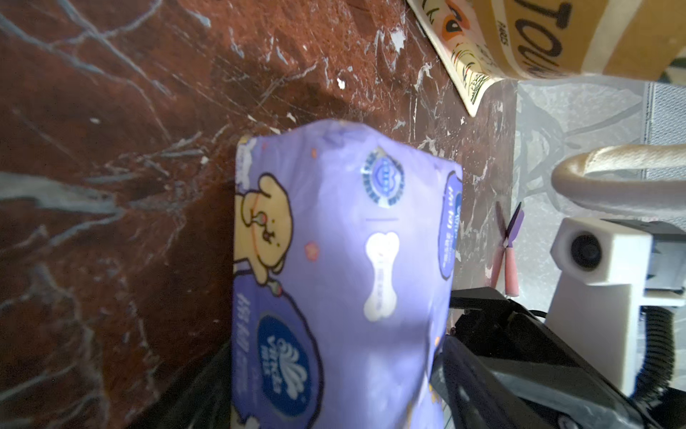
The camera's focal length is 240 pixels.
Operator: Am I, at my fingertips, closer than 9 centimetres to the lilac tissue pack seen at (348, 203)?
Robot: Yep
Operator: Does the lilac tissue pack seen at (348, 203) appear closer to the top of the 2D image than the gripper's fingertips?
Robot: Yep
